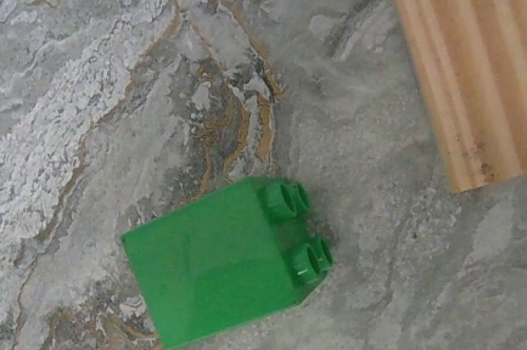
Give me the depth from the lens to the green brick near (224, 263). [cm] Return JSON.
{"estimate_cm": 11.1}

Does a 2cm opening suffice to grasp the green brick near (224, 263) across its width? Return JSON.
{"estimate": false}

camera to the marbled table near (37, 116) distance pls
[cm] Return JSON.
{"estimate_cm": 16.3}

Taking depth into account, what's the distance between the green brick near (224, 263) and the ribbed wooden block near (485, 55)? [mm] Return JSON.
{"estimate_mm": 76}

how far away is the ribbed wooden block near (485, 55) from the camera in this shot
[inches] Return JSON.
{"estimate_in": 4.2}

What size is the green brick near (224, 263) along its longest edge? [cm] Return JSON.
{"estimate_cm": 4.6}

